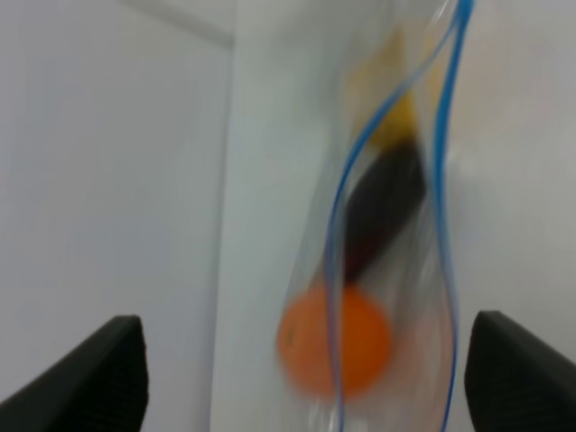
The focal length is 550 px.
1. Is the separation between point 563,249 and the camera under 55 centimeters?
Yes.
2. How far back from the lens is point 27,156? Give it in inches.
Around 19.7 inches.
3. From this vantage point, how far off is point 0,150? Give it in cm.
Around 48.6 centimeters.
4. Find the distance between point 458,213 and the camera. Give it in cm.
Around 37.3 centimeters.
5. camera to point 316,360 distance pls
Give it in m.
Around 0.419 meters.
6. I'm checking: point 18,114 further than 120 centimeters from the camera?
No.
